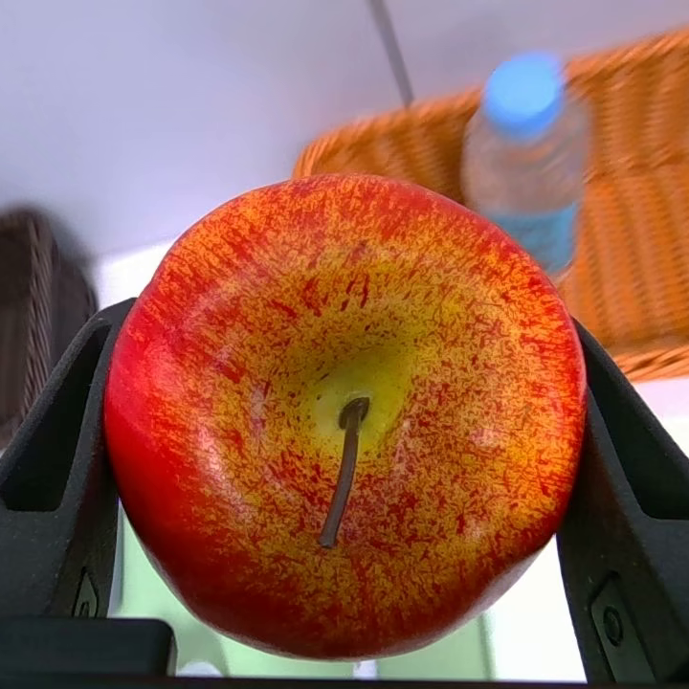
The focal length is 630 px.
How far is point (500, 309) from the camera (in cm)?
9.0
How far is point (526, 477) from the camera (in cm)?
8.7
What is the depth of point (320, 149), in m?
0.44
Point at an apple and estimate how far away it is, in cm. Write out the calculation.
Pixel: (344, 411)
Edges: (107, 386), (579, 449)
Span in the image = sqrt((579 - 107)^2 + (449 - 386)^2) = 476 px
Actual span: about 7.0 cm
Depth = focal length * actual span / span in the image = 630 * 7.0 / 476 = 9.3 cm
